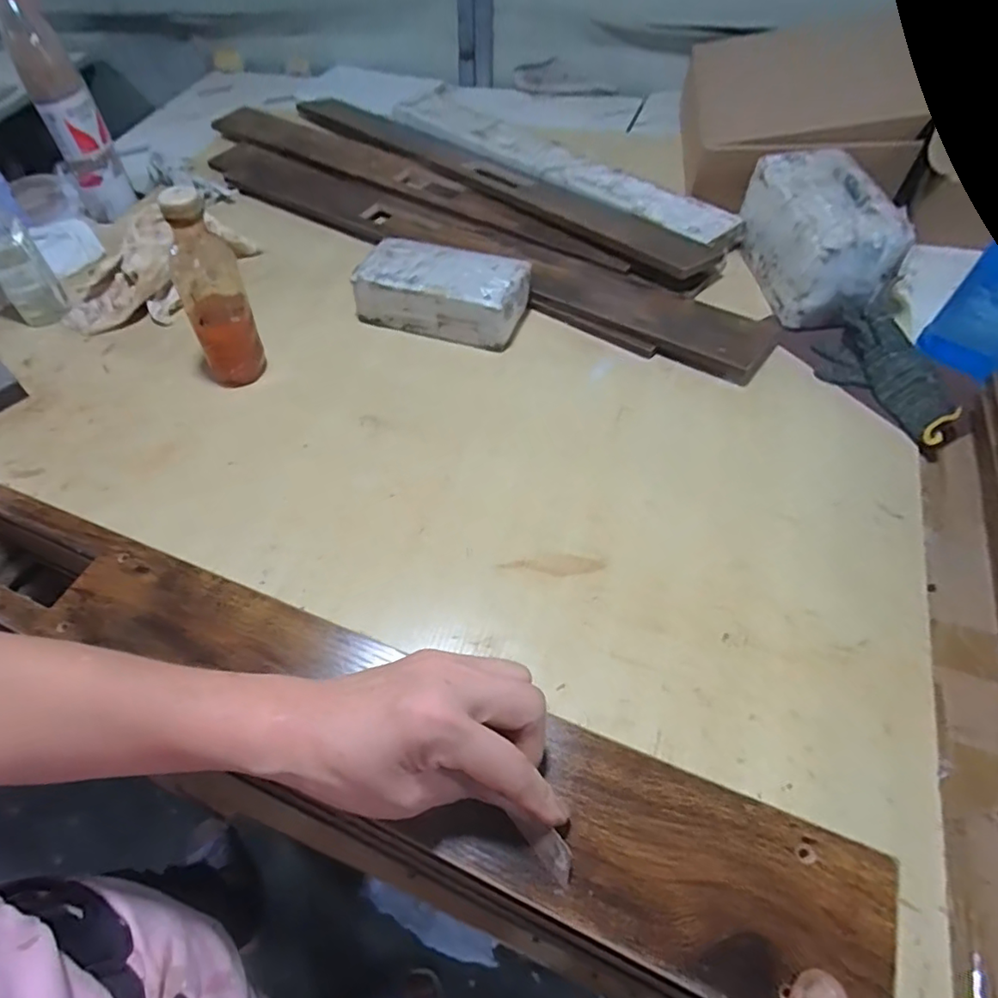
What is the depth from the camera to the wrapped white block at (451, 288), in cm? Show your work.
Opposite edges: (352, 274), (527, 309)
Real size across the view ≈ 22.4 cm
Size in the image = sqrt((527 - 352)^2 + (309 - 274)^2) = 178 px
Focal length ≈ 570 px
Depth = focal length * real size / size in the image = 570 * 22.4 / 178 = 71.7 cm
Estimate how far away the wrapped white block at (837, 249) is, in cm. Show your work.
Opposite edges: (826, 149), (826, 327)
Real size across the view ≈ 21.1 cm
Size in the image = 327 - 149 = 178 px
Depth = focal length * real size / size in the image = 570 * 21.1 / 178 = 67.6 cm
